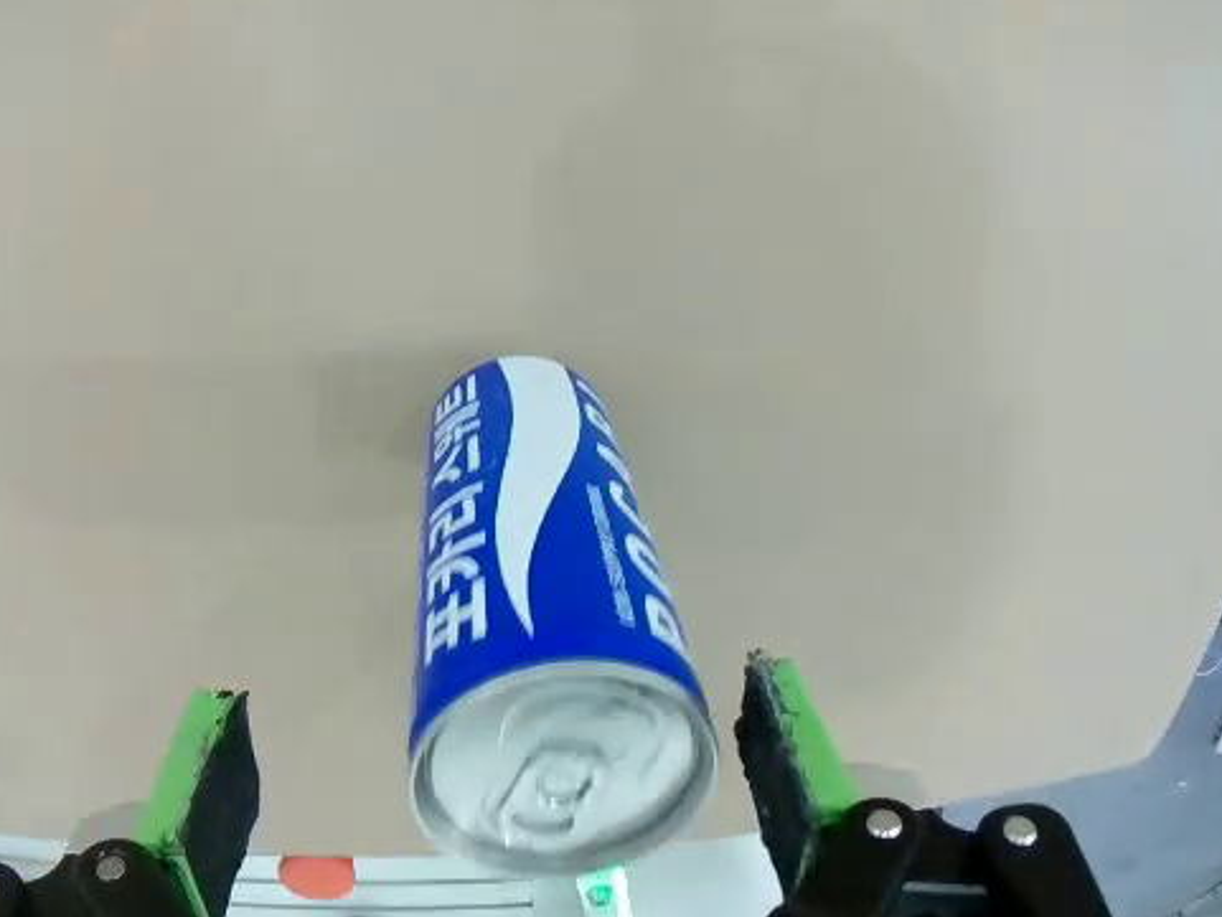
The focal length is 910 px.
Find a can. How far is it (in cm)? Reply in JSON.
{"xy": [562, 748], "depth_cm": 14.5}
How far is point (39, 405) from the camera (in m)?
0.25
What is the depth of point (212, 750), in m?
0.12
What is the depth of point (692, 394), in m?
0.26
